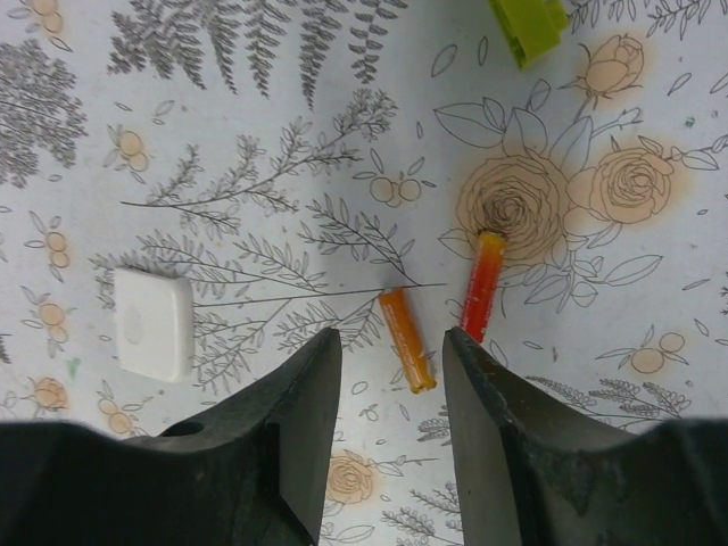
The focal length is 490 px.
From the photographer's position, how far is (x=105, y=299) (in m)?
0.228

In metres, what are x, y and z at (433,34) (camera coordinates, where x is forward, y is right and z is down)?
(0.167, 0.024, -0.081)

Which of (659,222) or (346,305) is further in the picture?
(346,305)

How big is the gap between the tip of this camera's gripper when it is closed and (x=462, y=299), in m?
0.051

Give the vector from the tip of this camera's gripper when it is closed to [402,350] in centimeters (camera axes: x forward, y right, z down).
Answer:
(4.6, 0.7, 1.1)

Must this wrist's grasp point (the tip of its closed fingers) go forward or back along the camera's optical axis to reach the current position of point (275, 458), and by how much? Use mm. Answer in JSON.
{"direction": "back", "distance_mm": 77}

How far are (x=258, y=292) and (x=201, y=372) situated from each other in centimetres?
5.1

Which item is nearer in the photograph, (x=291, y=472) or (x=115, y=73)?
(x=291, y=472)

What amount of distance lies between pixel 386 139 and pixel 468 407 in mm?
113

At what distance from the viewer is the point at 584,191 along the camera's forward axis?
0.169m

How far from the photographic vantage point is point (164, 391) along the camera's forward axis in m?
0.235

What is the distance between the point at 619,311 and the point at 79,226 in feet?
0.740

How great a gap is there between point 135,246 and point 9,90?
80 mm

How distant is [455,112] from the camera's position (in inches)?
6.77

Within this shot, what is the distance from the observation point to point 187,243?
21.1cm

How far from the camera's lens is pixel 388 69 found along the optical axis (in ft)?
0.569

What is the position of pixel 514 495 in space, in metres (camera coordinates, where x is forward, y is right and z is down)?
(0.060, 0.019, 0.028)

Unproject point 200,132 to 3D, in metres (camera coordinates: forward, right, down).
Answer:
(0.196, -0.063, -0.055)

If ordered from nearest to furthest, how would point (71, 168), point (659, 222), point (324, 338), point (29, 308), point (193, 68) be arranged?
1. point (324, 338)
2. point (659, 222)
3. point (193, 68)
4. point (71, 168)
5. point (29, 308)

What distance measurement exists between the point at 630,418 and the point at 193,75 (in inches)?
8.47

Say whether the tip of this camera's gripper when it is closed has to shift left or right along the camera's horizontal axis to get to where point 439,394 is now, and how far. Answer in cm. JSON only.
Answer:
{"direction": "right", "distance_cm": 2.3}

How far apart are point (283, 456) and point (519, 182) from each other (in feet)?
0.436

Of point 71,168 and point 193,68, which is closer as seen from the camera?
point 193,68

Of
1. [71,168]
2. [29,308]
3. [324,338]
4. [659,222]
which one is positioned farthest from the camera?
[29,308]

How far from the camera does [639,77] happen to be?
15.6 centimetres

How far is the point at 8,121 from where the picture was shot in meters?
0.214

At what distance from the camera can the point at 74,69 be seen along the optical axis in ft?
0.659
